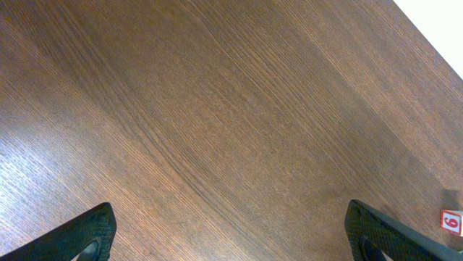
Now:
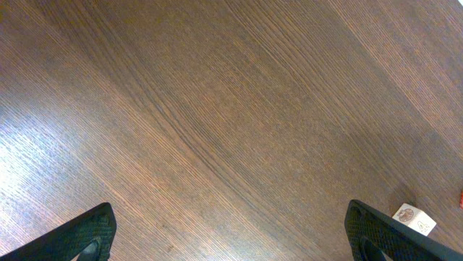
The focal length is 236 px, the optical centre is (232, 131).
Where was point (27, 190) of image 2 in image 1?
[11, 219]
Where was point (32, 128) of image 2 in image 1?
[20, 156]
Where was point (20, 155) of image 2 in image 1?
[6, 183]
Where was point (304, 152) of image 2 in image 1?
[290, 176]
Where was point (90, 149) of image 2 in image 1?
[78, 176]
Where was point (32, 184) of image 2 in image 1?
[16, 213]
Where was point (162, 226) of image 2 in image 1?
[149, 253]
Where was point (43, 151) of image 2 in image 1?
[30, 178]
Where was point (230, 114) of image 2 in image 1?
[217, 140]
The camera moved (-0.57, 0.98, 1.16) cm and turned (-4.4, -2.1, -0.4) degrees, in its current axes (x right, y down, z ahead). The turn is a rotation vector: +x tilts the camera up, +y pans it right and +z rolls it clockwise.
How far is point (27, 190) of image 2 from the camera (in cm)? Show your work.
Match in image 1: (11, 219)
Lens distortion: small
Corrected for the turn = (11, 219) rotated by (4.4, 2.1, 0.4) degrees = (31, 195)
Disparity in y = 195 - 190 = 5 px, too small to triangulate
Depth ≈ 29.1 cm
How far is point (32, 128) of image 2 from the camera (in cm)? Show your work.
Match in image 1: (20, 156)
Lens distortion: small
Corrected for the turn = (20, 156) rotated by (4.4, 2.1, 0.4) degrees = (36, 136)
Disparity in y = 136 - 128 = 8 px, too small to triangulate
Depth ≈ 28.8 cm
